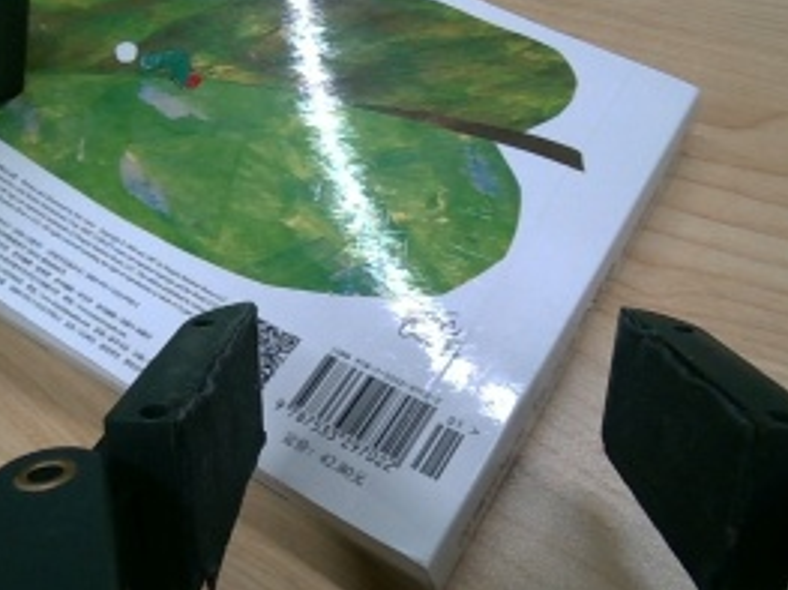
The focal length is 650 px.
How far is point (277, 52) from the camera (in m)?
0.162
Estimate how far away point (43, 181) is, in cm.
14.6
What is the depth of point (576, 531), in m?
0.114
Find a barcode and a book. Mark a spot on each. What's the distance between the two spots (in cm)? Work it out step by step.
Barcode: at (346, 402), depth ≈ 11.8 cm
Book: at (328, 145), depth ≈ 14.9 cm
Gap in the image plane ≈ 5.6 cm
Depth gap = 14.9 - 11.8 = 3.1 cm
Straight-line distance = √(gap in the image plane² + depth gap²) = √(5.6² + 3.1²) = 6.4 cm
